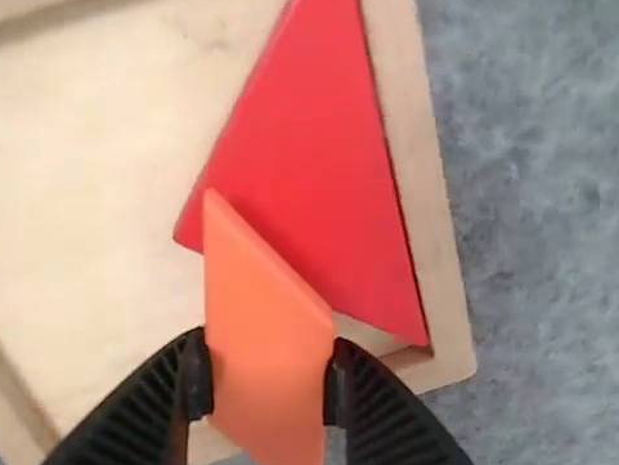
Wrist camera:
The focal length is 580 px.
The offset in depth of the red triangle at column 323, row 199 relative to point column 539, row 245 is -2.3 centimeters.
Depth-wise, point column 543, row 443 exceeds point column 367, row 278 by 4.6 centimeters.
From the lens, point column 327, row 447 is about 17.7 centimeters away.
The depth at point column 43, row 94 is 12.1 centimeters.
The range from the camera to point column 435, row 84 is 13.7 centimeters.
